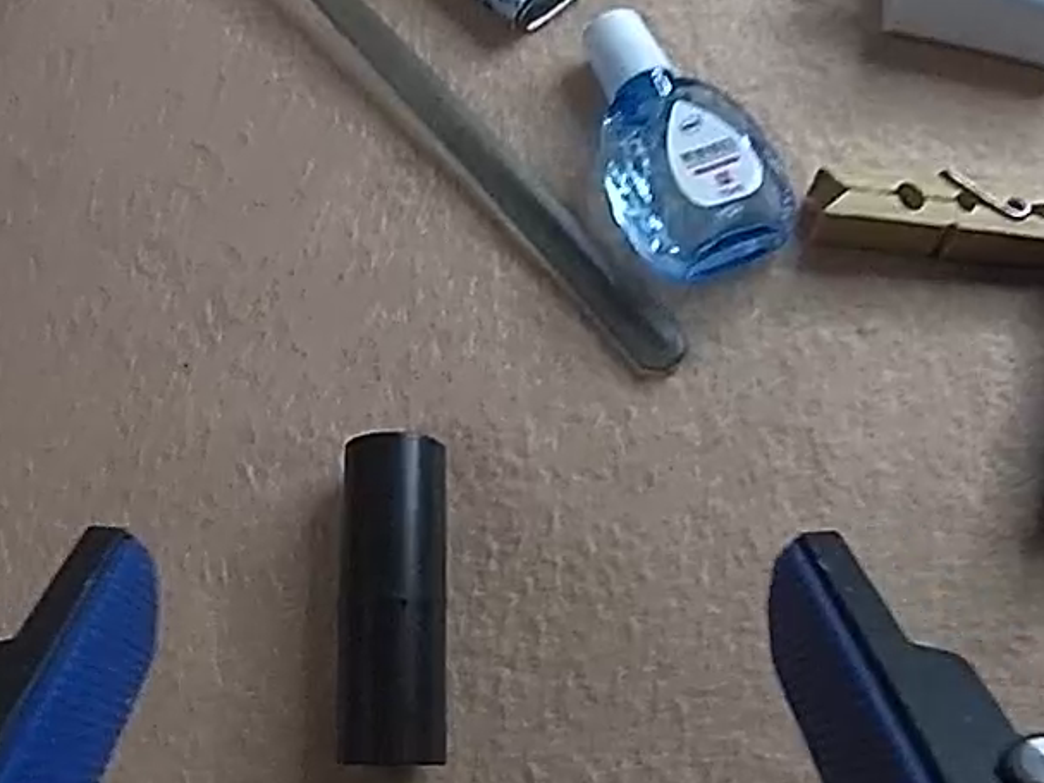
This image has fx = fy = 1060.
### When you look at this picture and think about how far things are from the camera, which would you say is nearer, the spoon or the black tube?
It looks like the black tube is nearer.

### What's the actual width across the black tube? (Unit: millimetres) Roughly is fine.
It measures about 17 mm.

